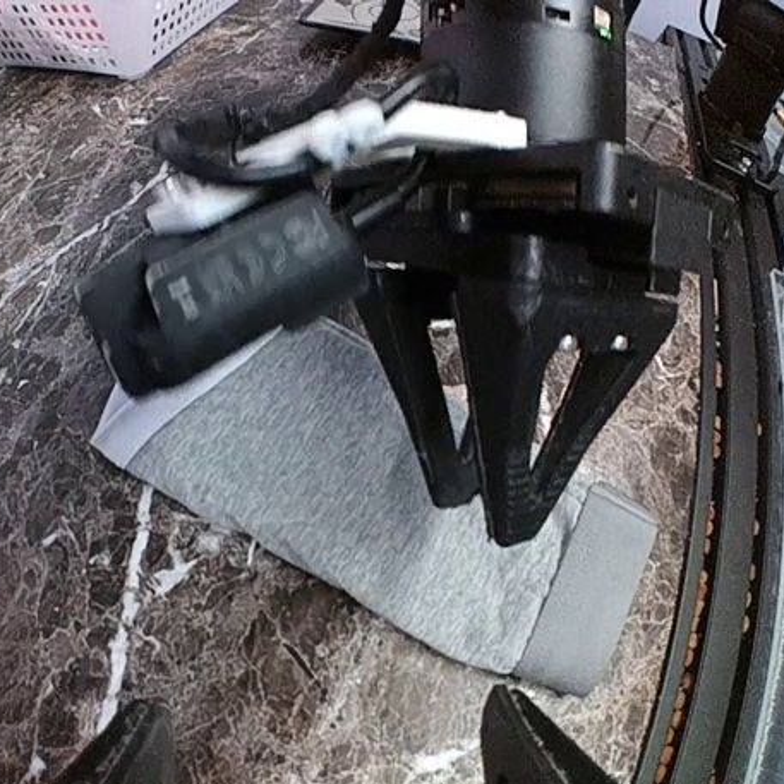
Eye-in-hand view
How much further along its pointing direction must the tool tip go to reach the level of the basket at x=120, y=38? 35.6 cm
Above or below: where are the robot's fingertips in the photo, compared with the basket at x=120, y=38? below
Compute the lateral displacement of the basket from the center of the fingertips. left by 14.1 cm
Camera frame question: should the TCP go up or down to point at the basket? up
